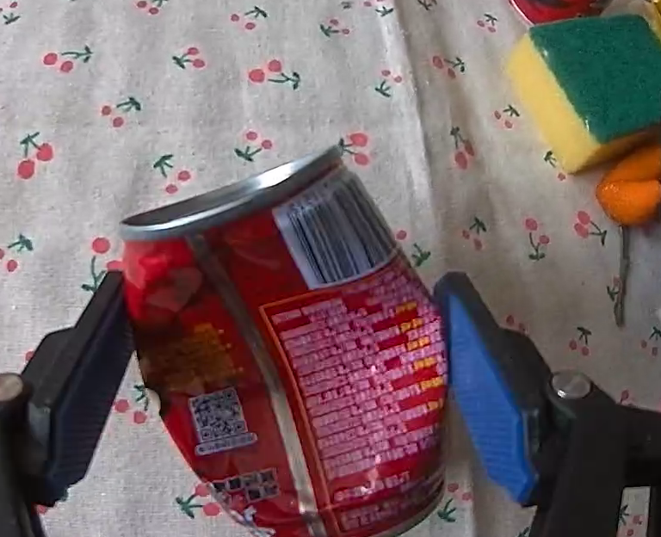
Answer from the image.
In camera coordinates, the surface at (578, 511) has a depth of 0.057 m.
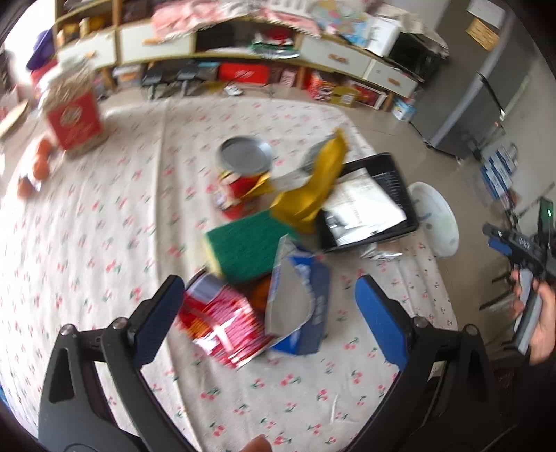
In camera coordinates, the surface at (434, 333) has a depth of 0.056 m.
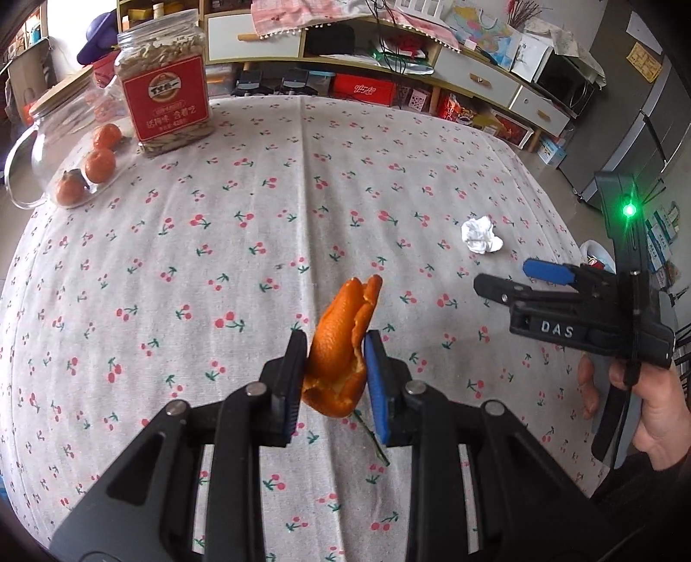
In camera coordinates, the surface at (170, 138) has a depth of 0.213 m.
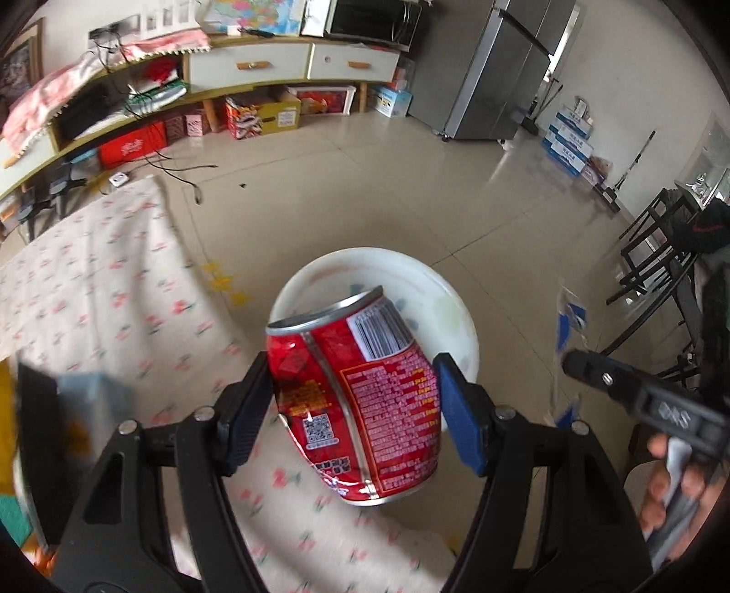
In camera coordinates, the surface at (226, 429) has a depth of 0.065 m.
